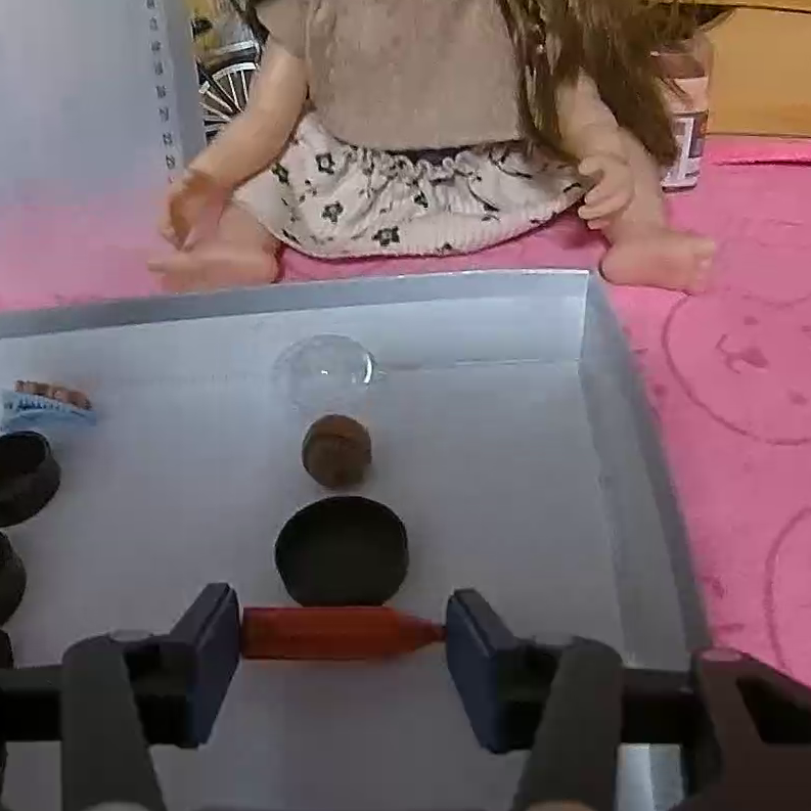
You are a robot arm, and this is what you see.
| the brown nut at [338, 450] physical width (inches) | 0.8 |
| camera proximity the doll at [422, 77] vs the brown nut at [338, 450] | brown nut |
